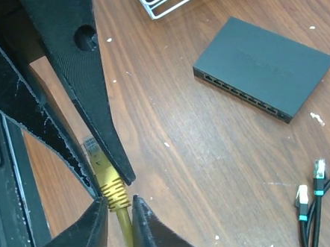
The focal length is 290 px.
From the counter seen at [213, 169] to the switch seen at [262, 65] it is sixteen centimetres.
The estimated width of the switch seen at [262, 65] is ten centimetres.
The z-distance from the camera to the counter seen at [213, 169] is forty-two centimetres.
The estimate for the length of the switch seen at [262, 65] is sixteen centimetres.
